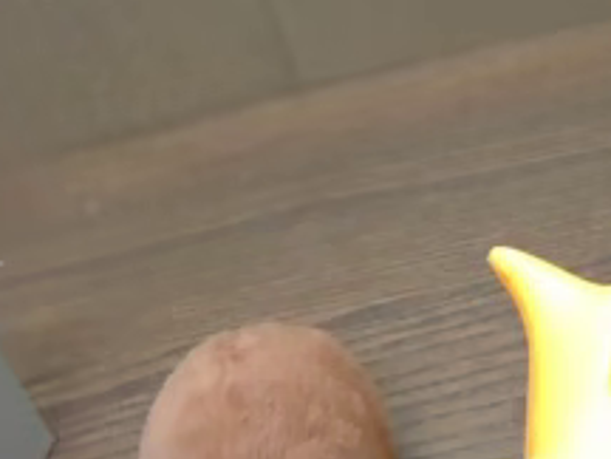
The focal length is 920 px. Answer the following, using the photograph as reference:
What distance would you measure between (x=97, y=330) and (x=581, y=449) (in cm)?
29.1

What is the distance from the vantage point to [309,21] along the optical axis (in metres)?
0.605

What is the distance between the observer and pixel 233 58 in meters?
0.625

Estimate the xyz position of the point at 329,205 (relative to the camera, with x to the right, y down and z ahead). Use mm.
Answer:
(15, -13, 497)

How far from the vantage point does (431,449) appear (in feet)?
1.098

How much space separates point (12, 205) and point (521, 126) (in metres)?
0.333

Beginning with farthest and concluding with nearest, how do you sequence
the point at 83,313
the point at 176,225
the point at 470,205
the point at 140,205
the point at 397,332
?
the point at 140,205 → the point at 176,225 → the point at 83,313 → the point at 470,205 → the point at 397,332

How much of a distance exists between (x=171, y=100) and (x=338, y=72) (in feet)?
0.387

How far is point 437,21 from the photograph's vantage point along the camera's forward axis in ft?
1.957

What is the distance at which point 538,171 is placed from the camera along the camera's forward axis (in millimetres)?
458

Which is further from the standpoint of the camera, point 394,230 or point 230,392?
point 394,230

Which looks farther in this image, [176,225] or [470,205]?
[176,225]

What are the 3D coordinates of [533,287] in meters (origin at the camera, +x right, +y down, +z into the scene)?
(0.076, 0.019, 0.299)

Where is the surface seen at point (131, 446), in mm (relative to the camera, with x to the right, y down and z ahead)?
(-69, 88, 391)

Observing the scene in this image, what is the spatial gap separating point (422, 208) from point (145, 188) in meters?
0.196

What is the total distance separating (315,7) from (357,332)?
276mm

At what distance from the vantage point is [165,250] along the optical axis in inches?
20.11

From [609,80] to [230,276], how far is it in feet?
0.797

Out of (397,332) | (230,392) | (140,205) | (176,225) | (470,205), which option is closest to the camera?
(230,392)

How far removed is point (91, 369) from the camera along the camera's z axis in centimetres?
44.3

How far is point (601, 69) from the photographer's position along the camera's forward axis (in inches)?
20.71

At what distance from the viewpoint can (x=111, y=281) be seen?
1.649 feet

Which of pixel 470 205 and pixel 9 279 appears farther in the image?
pixel 9 279
